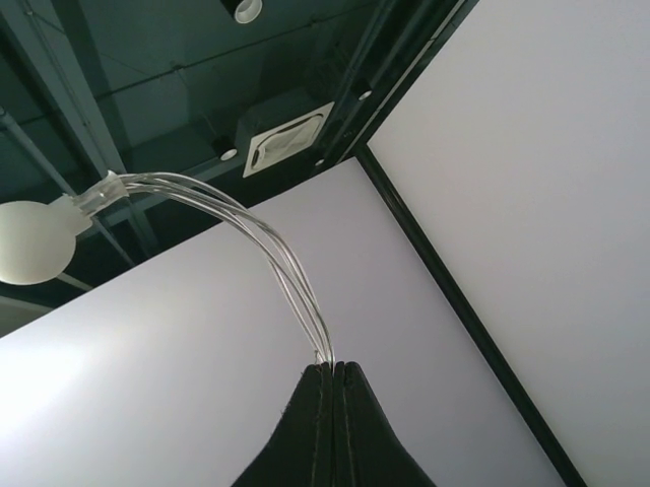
Query: The spot at pixel column 152, row 17 is how far from the camera?
Result: approximately 2563 mm
Query: Please tell me the depth of the spot at pixel column 444, row 49 as seen from the camera.
Result: approximately 640 mm
Query: How far into the scene is the spot at pixel column 600, row 410, counting from the camera?
Result: approximately 749 mm
Query: From the spot at pixel column 478, row 225, how far is the spot at pixel column 600, row 410?
Result: approximately 420 mm
Query: From where this photo was taken, how far away is the spot at pixel column 435, row 19?
Result: approximately 3588 mm
Query: Checking: how far is the spot at pixel column 571, row 328 from my camera right now?
Result: approximately 710 mm
Query: how far away is the spot at pixel column 435, row 19 from the spot at pixel column 571, row 328
Result: approximately 3673 mm
